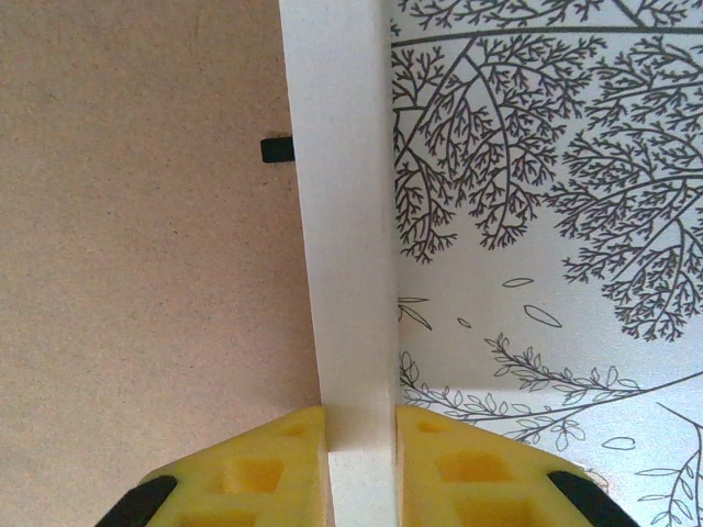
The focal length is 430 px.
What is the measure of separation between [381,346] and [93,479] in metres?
0.105

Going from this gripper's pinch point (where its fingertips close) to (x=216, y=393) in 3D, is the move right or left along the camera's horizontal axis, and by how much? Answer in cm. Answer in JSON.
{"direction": "left", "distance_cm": 3.6}

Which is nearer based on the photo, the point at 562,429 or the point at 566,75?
the point at 566,75

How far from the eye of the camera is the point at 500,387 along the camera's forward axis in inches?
3.91

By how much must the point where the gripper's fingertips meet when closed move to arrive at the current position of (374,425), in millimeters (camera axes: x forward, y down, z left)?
(-2, -1, -3)

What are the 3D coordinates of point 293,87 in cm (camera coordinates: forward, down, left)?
(7.2, -3.0, 1.0)

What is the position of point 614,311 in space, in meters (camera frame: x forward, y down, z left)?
(0.088, 0.010, -0.054)

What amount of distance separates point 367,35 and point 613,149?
1.91 inches

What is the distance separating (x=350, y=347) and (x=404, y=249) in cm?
2.3

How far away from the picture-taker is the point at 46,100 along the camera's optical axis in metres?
0.090

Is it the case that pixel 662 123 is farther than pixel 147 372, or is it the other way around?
pixel 147 372

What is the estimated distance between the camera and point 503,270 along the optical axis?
0.089m

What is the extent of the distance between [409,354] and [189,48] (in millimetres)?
79

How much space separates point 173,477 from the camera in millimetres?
63

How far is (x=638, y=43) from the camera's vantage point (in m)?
0.071

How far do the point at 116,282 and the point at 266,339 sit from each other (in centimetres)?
3.9

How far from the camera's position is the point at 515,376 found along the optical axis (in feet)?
0.320

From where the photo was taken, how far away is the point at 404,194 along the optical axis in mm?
87

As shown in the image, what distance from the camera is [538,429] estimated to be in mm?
102

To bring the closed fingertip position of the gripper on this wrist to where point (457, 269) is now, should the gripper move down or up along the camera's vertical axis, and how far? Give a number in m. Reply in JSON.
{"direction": "up", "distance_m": 0.034}

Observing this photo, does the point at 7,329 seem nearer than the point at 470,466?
No

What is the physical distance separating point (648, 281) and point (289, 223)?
0.243 ft

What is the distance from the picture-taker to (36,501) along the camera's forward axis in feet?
0.434

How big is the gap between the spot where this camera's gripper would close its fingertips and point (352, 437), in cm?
0.3

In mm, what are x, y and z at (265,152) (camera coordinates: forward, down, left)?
(87, -23, 18)
